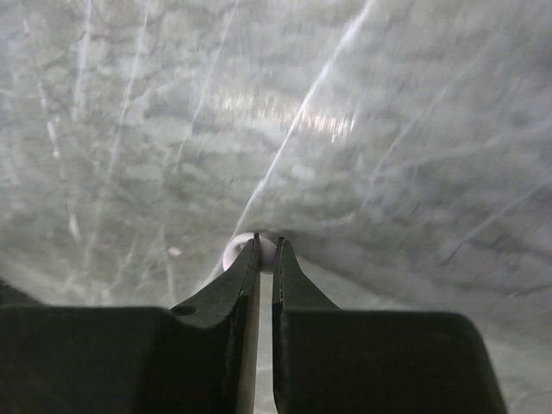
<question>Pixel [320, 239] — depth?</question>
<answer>around 0.147 m</answer>
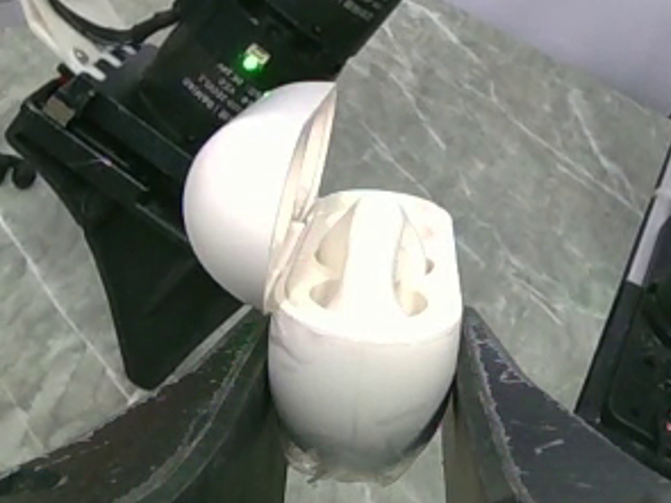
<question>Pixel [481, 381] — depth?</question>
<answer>around 0.106 m</answer>
